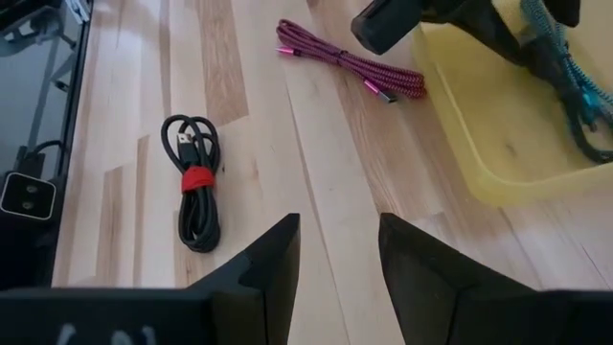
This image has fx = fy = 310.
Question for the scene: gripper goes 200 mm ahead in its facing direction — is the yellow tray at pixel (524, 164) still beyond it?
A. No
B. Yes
A. No
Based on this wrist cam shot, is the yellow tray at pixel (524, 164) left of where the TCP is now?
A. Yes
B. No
B. No
